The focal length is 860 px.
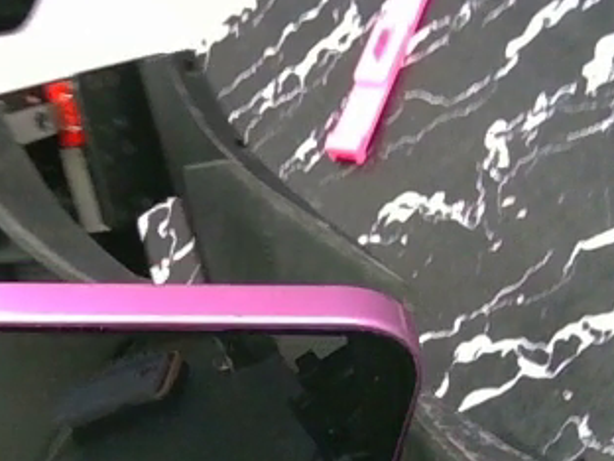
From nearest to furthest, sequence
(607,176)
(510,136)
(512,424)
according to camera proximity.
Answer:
(512,424) → (607,176) → (510,136)

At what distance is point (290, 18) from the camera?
2.188ft

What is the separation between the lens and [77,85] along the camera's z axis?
0.258 m

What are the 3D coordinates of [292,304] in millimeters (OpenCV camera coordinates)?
(-2, 10, 113)

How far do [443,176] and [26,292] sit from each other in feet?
1.494

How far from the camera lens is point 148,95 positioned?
11.49 inches

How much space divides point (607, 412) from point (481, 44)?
0.836ft

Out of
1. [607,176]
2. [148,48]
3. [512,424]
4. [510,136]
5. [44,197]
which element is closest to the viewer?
[44,197]

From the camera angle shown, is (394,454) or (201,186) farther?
(201,186)

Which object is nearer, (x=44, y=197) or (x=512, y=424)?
(x=44, y=197)

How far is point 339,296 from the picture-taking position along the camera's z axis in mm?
116

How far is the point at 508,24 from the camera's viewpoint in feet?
1.892

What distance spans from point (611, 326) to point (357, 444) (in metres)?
0.370

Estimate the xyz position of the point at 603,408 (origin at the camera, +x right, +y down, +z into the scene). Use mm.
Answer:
(149, 91, 445)

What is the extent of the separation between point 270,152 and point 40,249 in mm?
423

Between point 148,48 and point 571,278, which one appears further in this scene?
point 148,48

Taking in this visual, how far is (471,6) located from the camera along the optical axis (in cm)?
59.6

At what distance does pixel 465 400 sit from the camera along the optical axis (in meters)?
0.477

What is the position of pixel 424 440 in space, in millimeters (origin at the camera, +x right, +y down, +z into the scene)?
(16, 29, 119)

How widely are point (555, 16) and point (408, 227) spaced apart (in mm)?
162

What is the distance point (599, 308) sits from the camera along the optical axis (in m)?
0.470

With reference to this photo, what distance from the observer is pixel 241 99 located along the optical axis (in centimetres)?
65.2

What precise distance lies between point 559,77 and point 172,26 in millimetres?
338
